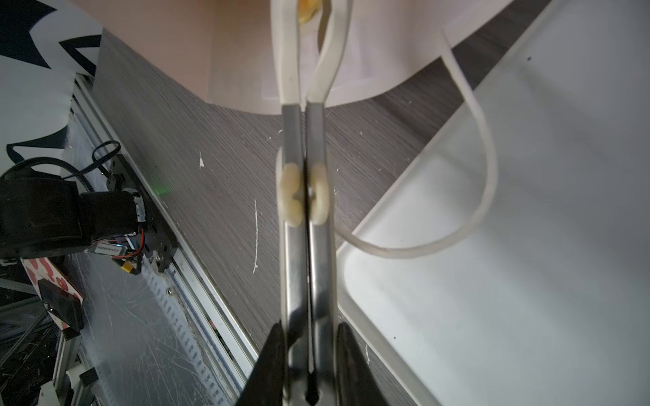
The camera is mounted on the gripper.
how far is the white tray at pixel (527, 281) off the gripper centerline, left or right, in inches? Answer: 5.3 inches to the right.
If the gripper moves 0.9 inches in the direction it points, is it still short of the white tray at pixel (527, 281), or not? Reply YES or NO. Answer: YES.
